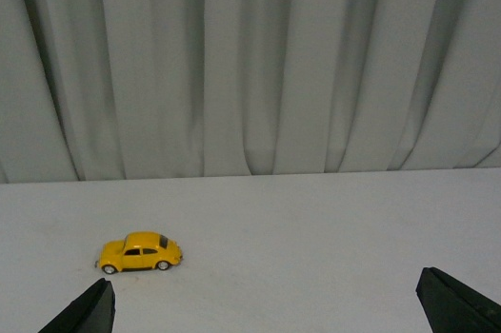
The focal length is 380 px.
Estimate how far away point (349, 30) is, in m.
0.56
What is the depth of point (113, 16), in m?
0.51
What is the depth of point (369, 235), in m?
0.56
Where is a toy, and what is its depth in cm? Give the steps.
Position in the image: (144, 249)
Opposite edges: (100, 254), (179, 249)
Apparent size = √((179 − 100)² + (254 − 249)²) = 79 px
Physical size ≈ 9.9 cm
Depth = focal length × physical size ÷ apparent size = 380 × 9.9 ÷ 79 = 47.6 cm
